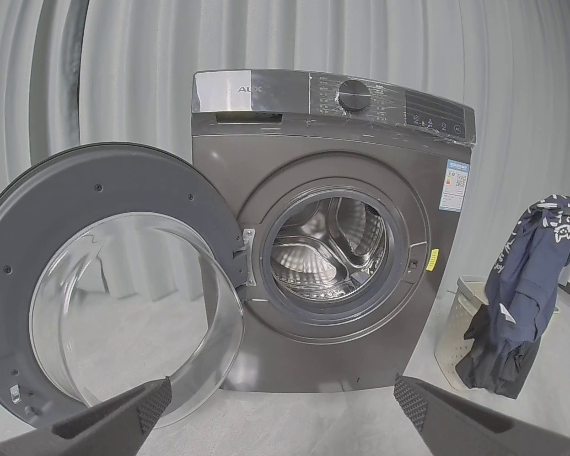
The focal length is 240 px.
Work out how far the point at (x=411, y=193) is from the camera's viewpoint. It's 18.7 inches away.
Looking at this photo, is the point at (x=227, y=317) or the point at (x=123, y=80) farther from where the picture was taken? The point at (x=123, y=80) is more distant.
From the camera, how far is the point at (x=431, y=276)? About 20.7 inches from the camera.
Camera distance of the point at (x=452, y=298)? The point at (x=452, y=298) sits about 48.5 inches away.
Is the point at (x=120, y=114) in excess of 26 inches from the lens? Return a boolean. True
